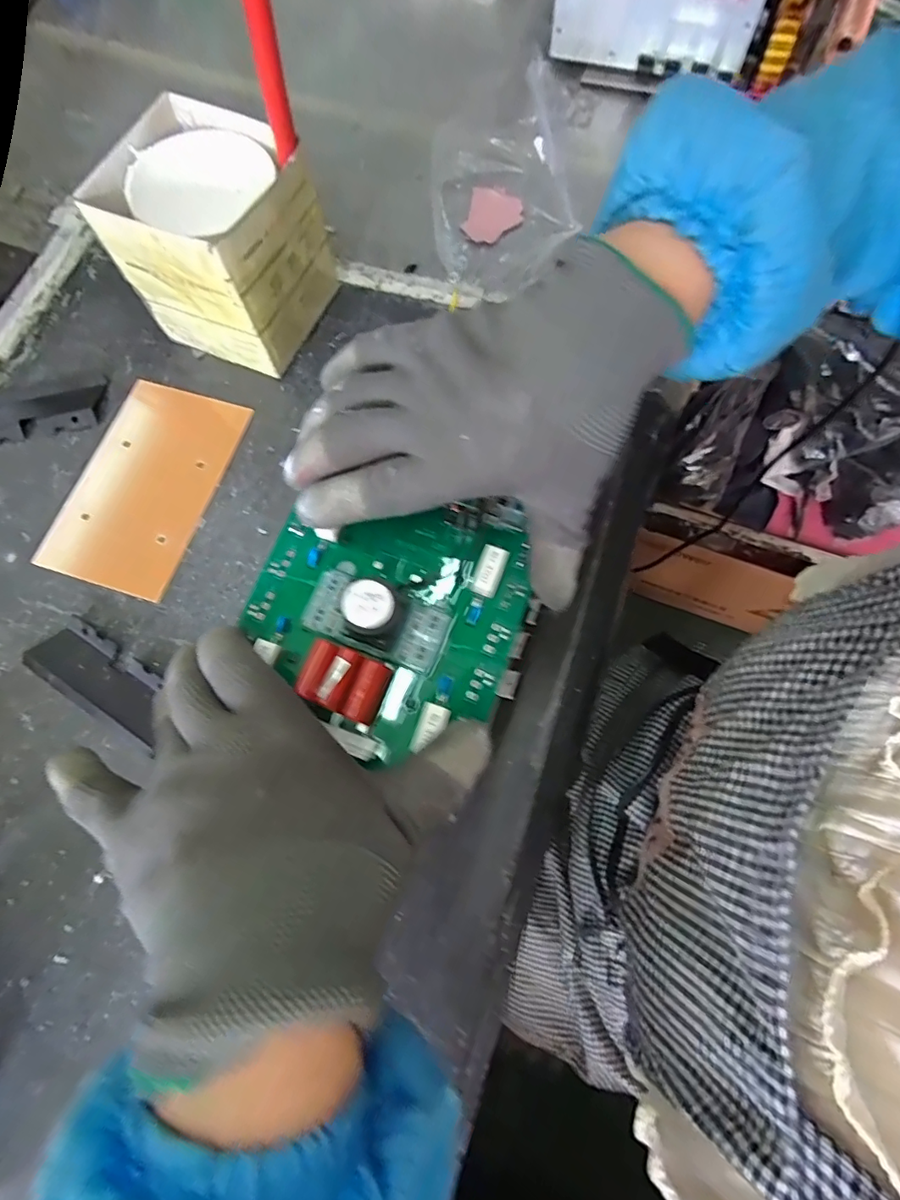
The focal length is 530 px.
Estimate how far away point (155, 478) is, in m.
0.384
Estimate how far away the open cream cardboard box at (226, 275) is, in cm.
37.9
